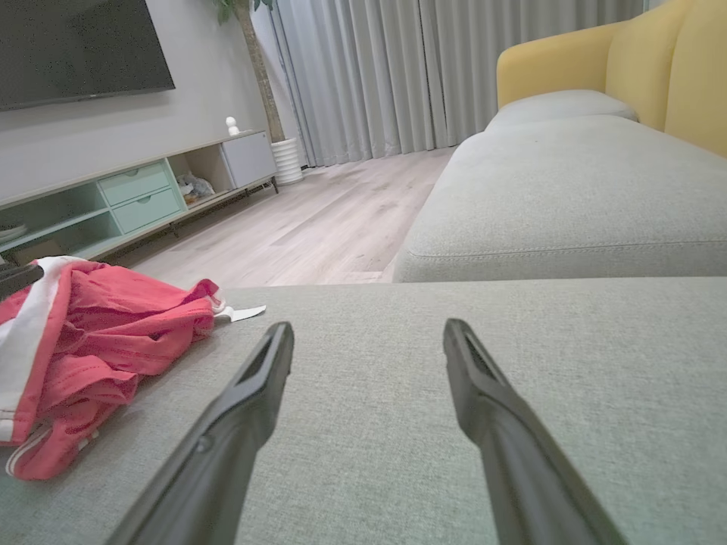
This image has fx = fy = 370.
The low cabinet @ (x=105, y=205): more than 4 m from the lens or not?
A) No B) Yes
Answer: A
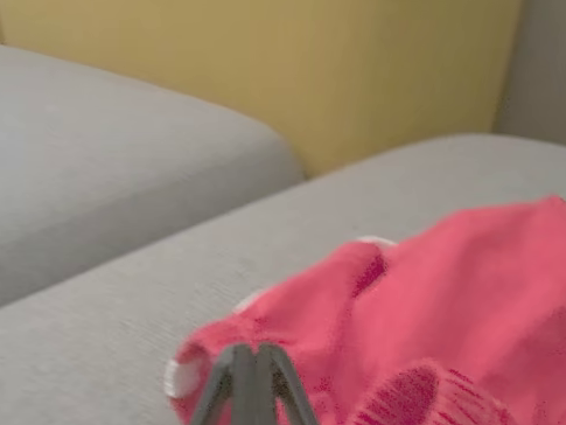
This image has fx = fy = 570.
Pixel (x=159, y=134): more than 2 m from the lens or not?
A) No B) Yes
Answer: A
